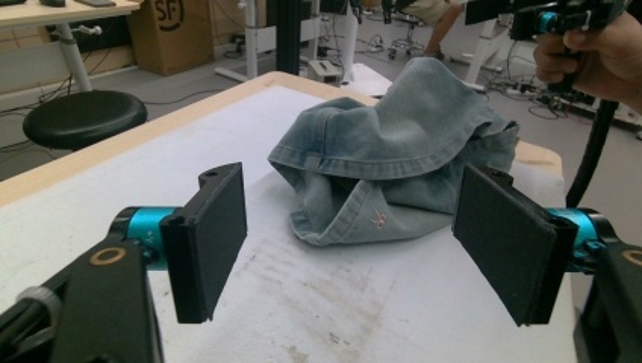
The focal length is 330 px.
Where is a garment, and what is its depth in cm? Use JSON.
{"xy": [394, 152], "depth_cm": 32.3}
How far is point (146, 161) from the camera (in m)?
0.405
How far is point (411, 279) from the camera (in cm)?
29.6
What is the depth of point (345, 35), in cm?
220.0
